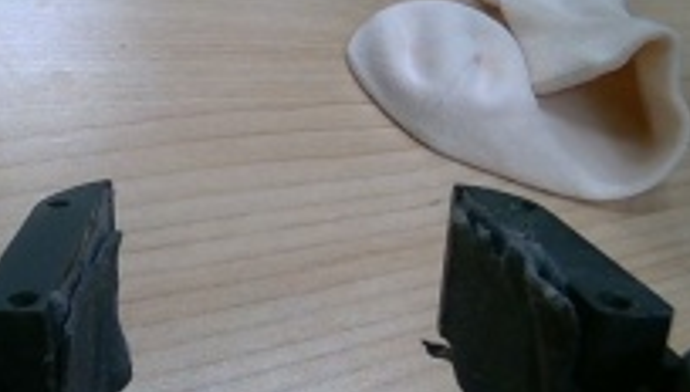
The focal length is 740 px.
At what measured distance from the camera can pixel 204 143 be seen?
6.71 inches

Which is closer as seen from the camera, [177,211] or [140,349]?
[140,349]

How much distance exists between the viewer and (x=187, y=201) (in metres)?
0.156

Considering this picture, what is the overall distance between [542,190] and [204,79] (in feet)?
0.315

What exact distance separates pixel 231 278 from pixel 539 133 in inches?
4.52

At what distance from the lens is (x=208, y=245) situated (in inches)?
5.89

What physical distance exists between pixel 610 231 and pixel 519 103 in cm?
4.3

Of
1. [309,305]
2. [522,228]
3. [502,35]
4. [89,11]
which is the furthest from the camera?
[502,35]

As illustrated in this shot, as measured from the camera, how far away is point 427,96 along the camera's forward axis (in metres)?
0.210

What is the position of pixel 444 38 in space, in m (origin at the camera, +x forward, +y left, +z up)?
(0.225, -0.027, 0.046)

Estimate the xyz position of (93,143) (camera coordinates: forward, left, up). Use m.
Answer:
(0.156, 0.056, 0.012)

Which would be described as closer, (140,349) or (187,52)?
(140,349)

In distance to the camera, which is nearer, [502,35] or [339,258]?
[339,258]

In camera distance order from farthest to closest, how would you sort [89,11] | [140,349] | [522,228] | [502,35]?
1. [502,35]
2. [89,11]
3. [140,349]
4. [522,228]

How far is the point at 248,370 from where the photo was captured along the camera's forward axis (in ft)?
0.435

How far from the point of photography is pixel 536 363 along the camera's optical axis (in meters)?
0.084

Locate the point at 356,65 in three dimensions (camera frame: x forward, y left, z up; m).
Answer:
(0.217, -0.002, 0.037)

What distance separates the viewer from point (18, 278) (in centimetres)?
7.3

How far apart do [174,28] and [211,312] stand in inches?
3.65

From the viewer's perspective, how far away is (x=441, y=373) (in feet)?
0.495

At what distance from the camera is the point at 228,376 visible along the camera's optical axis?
0.130 metres

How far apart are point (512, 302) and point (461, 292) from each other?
0.014m
